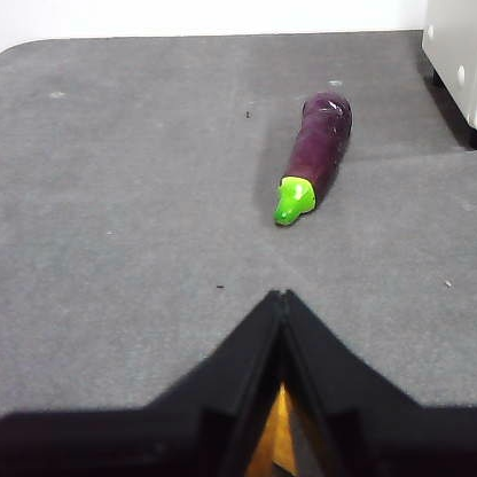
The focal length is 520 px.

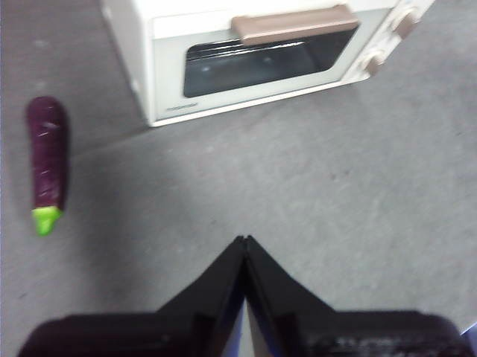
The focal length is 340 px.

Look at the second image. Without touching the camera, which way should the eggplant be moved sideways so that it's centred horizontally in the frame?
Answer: right
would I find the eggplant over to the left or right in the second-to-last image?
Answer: right
